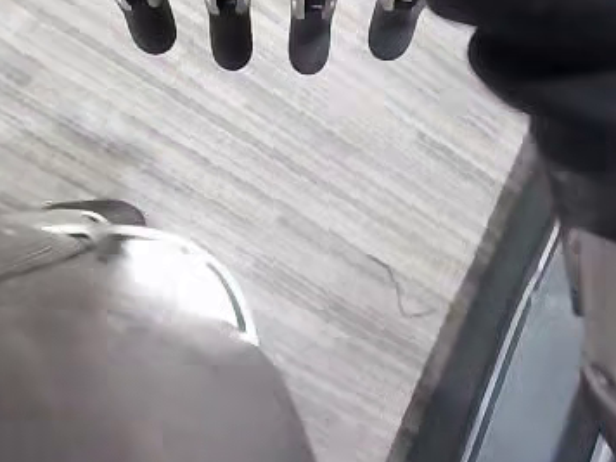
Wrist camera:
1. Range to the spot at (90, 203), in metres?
approximately 0.561 m
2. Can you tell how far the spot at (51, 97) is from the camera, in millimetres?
approximately 549 mm
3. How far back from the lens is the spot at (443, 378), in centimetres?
approximately 69.2 cm
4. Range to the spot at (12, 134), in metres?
approximately 0.539 m
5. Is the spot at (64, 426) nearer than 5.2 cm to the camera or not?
nope
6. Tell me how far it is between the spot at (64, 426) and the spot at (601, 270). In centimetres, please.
approximately 11.4 cm
